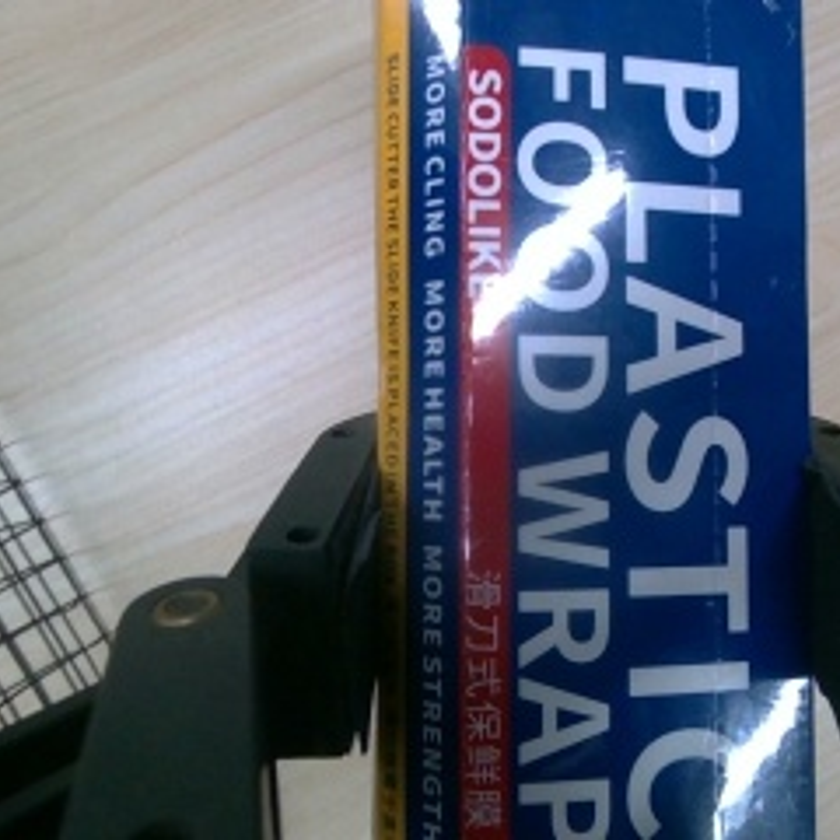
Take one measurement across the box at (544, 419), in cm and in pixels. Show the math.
Real span ≈ 5.0 cm
Opposite edges: (383, 419), (806, 419)
Span in pixels = 806 - 383 = 423 px
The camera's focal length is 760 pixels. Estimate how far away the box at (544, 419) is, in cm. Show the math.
Depth = focal length × real span / span in pixels = 760 × 5.0 / 423 = 9.0 cm
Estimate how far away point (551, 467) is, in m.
0.085
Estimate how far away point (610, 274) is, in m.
0.088
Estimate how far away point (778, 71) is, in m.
0.093
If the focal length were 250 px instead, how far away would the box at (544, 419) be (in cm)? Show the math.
Depth = focal length × real span / span in pixels = 250 × 5.0 / 423 = 3.0 cm
